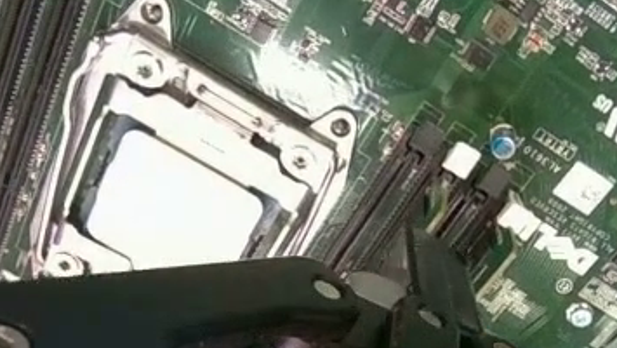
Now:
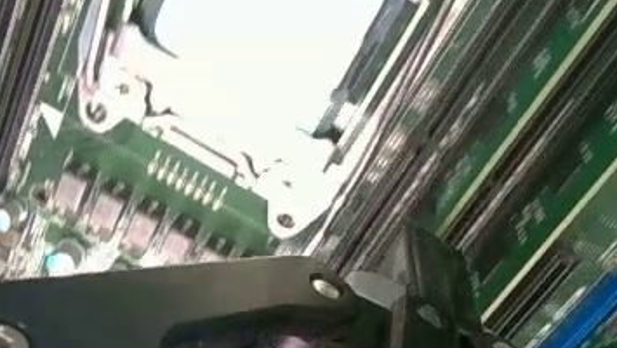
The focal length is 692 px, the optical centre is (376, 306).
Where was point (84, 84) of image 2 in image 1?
[35, 258]
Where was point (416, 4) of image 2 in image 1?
[289, 212]
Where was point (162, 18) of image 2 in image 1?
[94, 217]
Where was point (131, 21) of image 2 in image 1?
[69, 219]
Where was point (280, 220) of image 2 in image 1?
out of view
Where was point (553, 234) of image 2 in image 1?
out of view
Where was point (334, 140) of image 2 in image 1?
hidden
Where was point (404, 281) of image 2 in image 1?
on the gripper
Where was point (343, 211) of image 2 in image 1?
out of view
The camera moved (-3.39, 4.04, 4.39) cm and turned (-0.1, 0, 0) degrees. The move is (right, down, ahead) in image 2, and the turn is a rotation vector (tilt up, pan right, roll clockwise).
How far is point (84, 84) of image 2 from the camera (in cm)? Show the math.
Same point in image 1: (35, 258)
Lens distortion: small
With the camera's turn undone = (35, 258) rotated by (0.1, 0, 0) degrees = (35, 257)
Parallax in y = 257 - 84 = 173 px
Pixels from centre = 257 - 306 = -49 px
Depth = (focal length · move down - pixels from centre · move ahead) / parallax = (692 · 4.04 - (-49) · 4.39) / 173 = (2795.68 - (-215.11)) / 173 = 3010.79 / 173 = 17.4 cm
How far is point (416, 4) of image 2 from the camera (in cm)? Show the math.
Same point in image 1: (289, 212)
Lens distortion: small
With the camera's turn undone = (289, 212) rotated by (0.1, 0, 0) degrees = (289, 211)
Parallax in y = 211 - 4 = 207 px
Pixels from centre = 211 - 306 = -95 px
Depth = (focal length · move down - pixels from centre · move ahead) / parallax = (692 · 4.04 - (-95) · 4.39) / 207 = (2795.68 - (-417.05)) / 207 = 3212.73 / 207 = 15.5 cm
